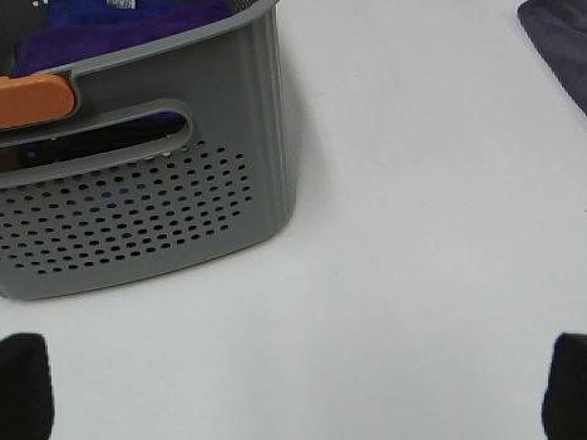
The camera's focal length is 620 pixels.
Question: What is the distance between the camera and point (78, 426) (centimetres)? Digits only.
Answer: 38.1

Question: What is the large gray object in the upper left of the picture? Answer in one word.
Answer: Basket

Question: Which has the lower depth value, the blue cloth at (114, 15) or point (430, 421)?
Answer: point (430, 421)

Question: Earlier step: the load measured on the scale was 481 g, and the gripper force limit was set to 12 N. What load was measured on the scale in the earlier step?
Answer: The measured load was 481 g.

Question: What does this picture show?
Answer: A gray plastic basket with an orange handle piece and dark blue-purple fabric inside sits on a white surface, with a dark cloth at the upper right and black gripper tips at the lower corners.

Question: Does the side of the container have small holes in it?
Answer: Yes, rows of them.

Question: Please tell me the depth of point (473, 231) as seen from the camera. Report lengths in centimetres. Digits only.
Answer: 44.6

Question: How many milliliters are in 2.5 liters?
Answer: 2,500 milliliters

